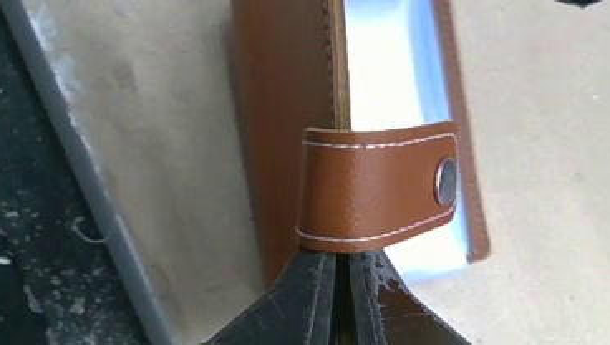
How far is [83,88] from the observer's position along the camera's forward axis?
0.20 m

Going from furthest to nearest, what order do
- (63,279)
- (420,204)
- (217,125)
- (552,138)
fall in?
(552,138) > (217,125) > (63,279) > (420,204)

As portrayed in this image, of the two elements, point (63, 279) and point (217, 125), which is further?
point (217, 125)

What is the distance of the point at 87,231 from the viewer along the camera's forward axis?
0.20 metres

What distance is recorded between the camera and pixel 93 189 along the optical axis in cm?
19.9

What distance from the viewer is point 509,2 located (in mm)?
310

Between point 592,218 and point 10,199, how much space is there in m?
0.25

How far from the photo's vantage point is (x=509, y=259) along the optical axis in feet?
0.96

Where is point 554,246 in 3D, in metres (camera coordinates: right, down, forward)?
(0.110, 0.032, 0.312)

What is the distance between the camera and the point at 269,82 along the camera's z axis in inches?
6.85

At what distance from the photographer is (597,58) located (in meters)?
0.35

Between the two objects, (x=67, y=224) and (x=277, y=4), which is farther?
(x=67, y=224)

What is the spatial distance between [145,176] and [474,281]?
0.14 meters

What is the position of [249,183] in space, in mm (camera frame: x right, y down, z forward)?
(-17, 3, 225)

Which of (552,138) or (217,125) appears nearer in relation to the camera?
(217,125)

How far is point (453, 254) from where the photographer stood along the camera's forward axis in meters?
0.23

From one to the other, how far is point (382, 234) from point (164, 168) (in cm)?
9.8

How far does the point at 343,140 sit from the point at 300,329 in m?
0.04

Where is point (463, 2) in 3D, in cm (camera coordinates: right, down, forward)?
(6.6, -7.1, 29.2)

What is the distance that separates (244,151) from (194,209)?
0.02 metres

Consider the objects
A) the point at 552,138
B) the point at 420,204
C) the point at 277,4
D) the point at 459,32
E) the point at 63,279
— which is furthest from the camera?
the point at 552,138

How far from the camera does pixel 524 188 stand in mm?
303

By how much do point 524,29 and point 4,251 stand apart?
233 mm
